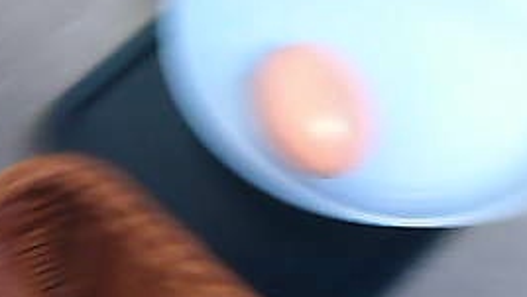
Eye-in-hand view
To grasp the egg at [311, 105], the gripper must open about 0.046 meters.
